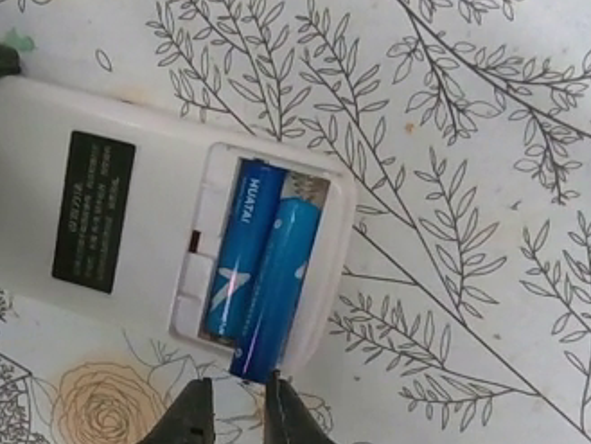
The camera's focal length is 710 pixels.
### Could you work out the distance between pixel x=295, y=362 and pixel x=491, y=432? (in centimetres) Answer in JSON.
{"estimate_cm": 5.3}

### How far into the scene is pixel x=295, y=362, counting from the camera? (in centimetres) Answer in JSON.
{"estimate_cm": 16.9}

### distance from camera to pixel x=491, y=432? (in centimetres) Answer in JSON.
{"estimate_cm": 17.6}

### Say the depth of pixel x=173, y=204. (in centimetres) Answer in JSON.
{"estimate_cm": 16.5}

